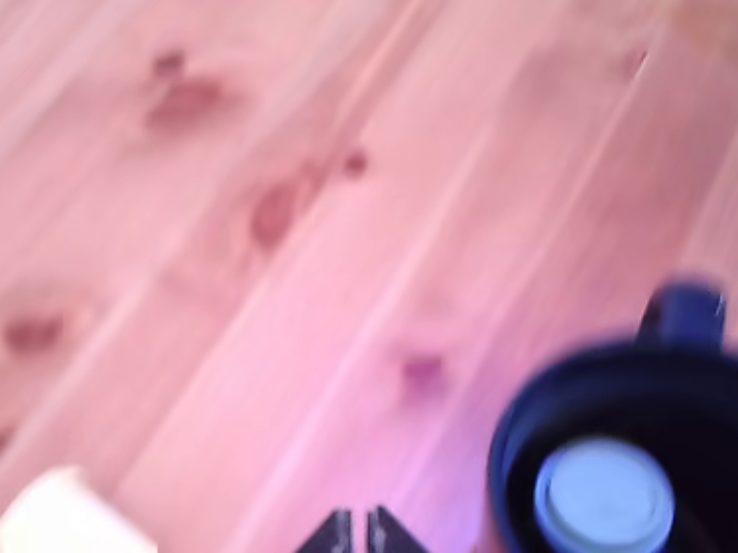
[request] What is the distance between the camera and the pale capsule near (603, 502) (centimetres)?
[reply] 24.1 centimetres.
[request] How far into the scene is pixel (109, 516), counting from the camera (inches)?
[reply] 10.9 inches.
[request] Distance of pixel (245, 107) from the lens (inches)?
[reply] 15.7 inches.
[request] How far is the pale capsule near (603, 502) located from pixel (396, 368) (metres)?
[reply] 0.103 metres.
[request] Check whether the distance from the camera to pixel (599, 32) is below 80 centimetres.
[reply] Yes.
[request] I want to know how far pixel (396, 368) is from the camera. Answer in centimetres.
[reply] 32.5 centimetres.
